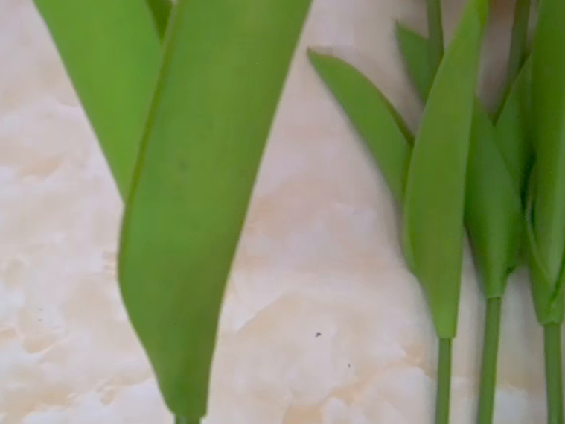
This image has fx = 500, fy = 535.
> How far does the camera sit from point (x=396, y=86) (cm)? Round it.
23 cm
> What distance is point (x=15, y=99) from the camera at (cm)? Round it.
21 cm
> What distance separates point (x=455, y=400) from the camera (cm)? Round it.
20 cm
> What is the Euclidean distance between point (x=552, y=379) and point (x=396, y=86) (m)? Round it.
0.12 m
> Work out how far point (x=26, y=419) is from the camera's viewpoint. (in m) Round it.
0.18 m
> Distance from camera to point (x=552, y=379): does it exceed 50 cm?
no
